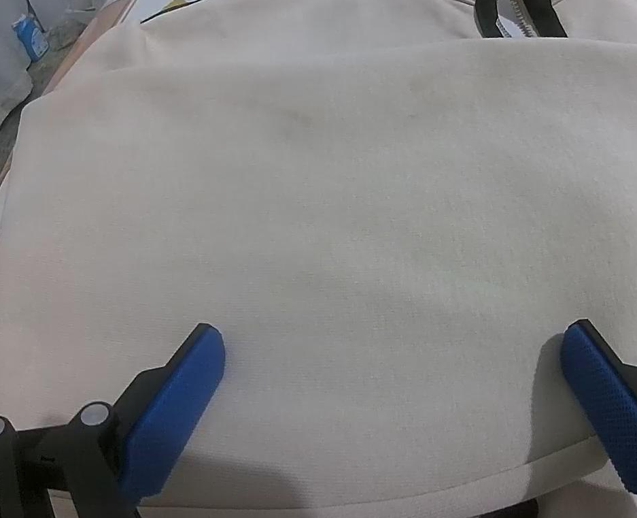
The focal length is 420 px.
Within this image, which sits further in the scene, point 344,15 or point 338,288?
point 344,15

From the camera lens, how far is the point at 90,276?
125mm

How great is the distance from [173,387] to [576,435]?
101mm

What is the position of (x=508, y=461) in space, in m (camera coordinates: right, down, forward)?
(0.045, 0.053, 0.089)

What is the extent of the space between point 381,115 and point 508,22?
110mm

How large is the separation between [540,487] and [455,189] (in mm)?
92

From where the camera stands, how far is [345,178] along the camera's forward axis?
5.06 inches

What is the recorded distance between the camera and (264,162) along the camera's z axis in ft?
0.452

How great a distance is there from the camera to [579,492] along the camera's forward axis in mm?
86

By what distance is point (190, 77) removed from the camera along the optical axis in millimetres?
160

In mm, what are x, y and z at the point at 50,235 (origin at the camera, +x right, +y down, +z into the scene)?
(-102, -6, 134)

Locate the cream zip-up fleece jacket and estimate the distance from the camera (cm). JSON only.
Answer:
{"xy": [389, 187], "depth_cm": 12.5}

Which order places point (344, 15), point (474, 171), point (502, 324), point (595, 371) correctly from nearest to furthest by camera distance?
point (595, 371), point (502, 324), point (474, 171), point (344, 15)

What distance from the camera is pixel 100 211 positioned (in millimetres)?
133

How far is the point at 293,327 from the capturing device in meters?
0.114

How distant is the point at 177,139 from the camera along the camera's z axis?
14.5cm

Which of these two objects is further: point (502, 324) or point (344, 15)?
point (344, 15)

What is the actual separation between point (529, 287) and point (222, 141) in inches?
4.44
